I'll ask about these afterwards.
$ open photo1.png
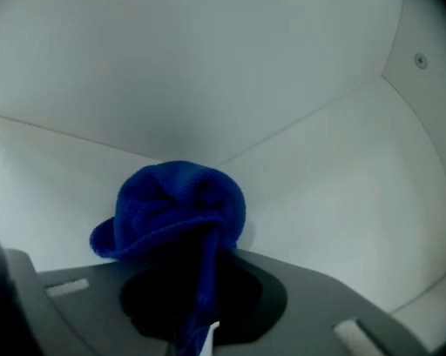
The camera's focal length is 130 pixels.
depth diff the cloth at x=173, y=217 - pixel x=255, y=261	24mm
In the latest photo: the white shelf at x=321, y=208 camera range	120mm
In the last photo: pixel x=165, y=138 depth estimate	123mm
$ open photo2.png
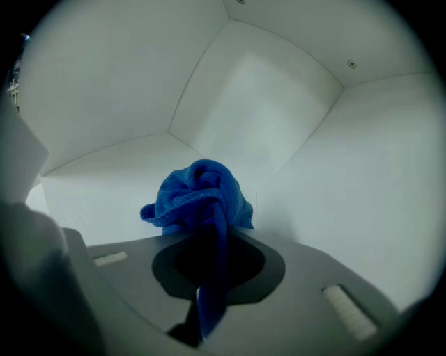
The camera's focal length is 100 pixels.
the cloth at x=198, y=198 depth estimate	97mm
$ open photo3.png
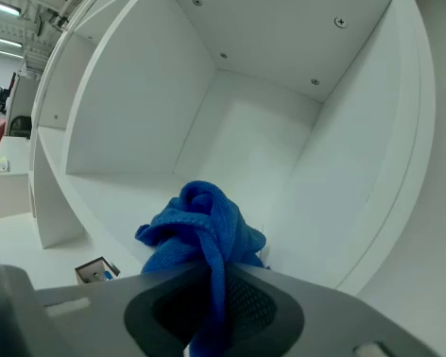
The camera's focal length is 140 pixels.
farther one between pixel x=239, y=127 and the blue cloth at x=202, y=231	pixel x=239, y=127
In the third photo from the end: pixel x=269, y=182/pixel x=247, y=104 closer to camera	pixel x=247, y=104
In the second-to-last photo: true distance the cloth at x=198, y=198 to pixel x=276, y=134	173mm
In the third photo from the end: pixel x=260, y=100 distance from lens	110mm
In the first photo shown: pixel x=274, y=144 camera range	151mm
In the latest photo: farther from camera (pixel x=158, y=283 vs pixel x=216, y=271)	pixel x=216, y=271
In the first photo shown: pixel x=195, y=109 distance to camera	105mm
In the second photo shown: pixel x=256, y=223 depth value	174mm
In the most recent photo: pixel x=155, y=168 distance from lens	297mm
